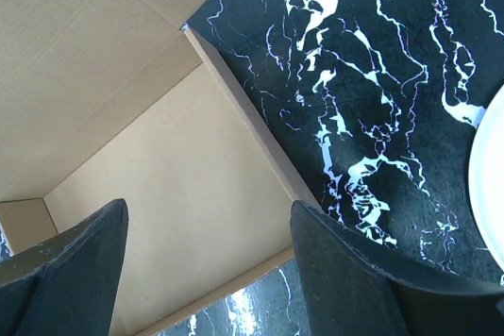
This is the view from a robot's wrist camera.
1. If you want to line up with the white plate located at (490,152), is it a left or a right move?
right
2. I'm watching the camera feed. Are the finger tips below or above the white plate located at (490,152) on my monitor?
below
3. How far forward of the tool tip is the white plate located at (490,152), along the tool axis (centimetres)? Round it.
8 centimetres
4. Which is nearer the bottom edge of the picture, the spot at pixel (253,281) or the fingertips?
the spot at pixel (253,281)
